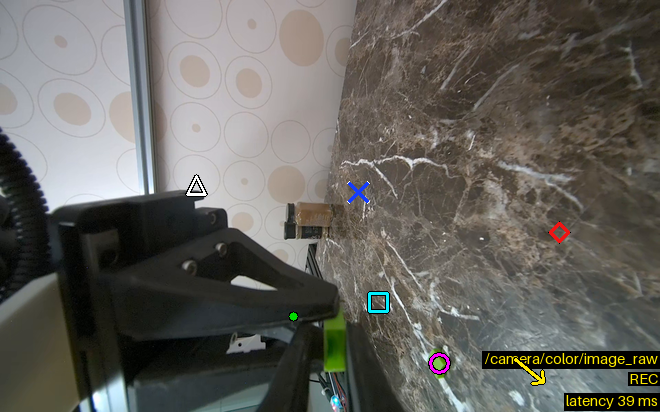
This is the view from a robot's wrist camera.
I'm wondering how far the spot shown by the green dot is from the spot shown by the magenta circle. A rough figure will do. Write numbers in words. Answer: Twenty centimetres.
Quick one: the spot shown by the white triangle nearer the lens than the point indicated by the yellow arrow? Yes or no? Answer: No.
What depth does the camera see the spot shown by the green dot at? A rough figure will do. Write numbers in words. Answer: Nine centimetres.
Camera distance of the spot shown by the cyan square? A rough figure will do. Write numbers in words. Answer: Thirty-four centimetres.
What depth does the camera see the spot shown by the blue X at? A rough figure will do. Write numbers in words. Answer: Forty-two centimetres.
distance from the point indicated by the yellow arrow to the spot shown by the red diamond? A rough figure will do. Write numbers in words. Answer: Nine centimetres.
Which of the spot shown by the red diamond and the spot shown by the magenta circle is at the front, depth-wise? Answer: The spot shown by the red diamond.
